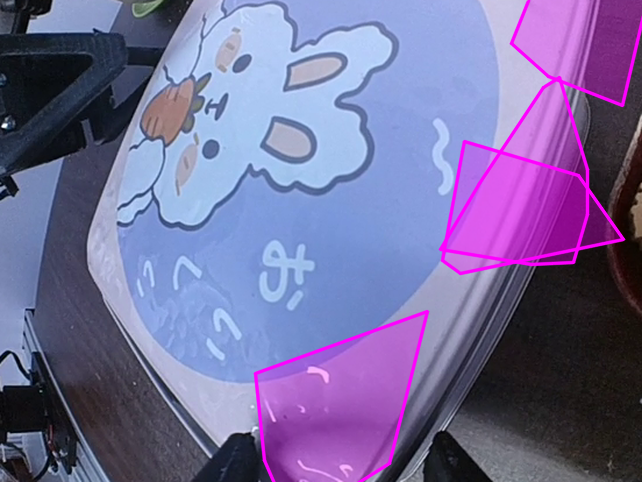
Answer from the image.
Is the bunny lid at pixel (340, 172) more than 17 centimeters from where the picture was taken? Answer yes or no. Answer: No.
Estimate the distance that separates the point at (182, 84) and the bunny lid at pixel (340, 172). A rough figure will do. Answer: 10 centimeters.
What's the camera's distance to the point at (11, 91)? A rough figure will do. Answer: 13 centimeters.
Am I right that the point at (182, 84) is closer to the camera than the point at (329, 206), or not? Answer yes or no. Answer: No.
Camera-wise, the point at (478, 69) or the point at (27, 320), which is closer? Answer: The point at (478, 69).
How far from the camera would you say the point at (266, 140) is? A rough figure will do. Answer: 11 centimeters.
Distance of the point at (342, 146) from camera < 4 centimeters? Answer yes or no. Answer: No.
